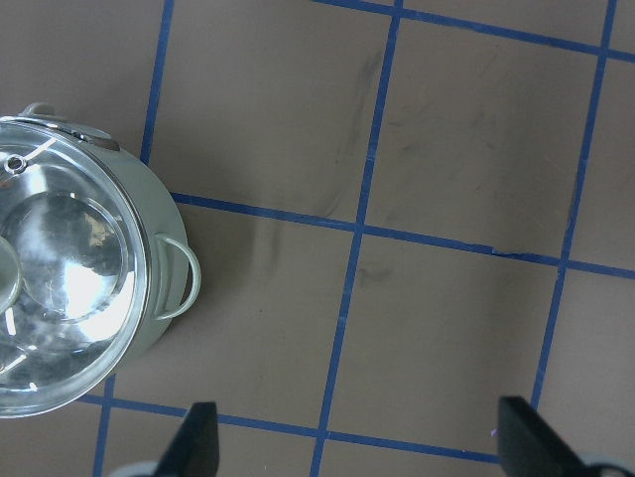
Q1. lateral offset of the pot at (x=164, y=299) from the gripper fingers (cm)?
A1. left: 14.8

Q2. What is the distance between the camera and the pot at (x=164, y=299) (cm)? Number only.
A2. 39.7

